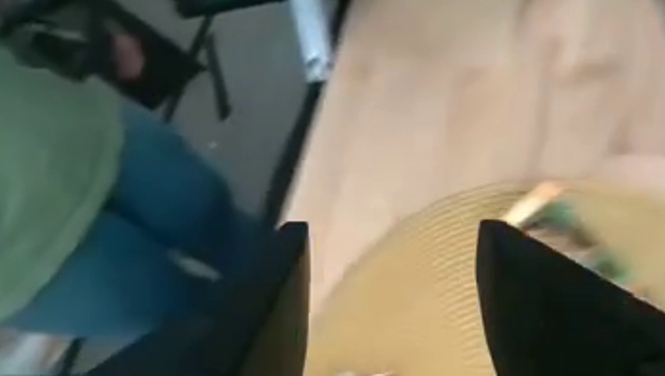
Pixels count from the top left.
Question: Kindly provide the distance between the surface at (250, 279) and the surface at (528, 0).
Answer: 0.486 m

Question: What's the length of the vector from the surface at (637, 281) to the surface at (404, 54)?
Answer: 0.283 m

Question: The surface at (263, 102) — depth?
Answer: 0.651 m

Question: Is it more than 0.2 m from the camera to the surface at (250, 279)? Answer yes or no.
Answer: No

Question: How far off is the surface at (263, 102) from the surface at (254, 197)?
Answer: 0.112 m

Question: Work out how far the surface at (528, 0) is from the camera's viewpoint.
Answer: 0.505 m

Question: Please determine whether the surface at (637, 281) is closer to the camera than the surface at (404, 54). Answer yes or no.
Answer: Yes

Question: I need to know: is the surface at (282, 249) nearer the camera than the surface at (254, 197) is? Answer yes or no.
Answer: Yes

